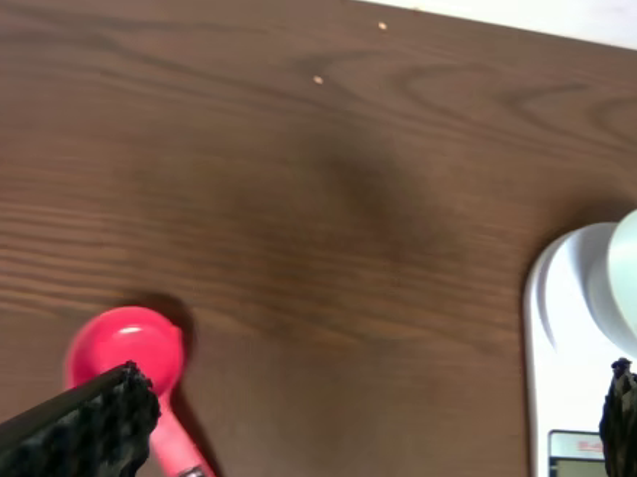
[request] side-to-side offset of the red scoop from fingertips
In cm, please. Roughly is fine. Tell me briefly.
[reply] Estimate: 17 cm left.
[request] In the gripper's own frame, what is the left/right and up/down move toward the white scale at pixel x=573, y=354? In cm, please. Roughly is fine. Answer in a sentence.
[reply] The gripper should go 13 cm right and 15 cm down.
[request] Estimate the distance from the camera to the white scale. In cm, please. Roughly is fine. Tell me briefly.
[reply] Estimated at 33 cm.
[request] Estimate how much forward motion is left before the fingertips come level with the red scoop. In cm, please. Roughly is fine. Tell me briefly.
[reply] 17 cm more.
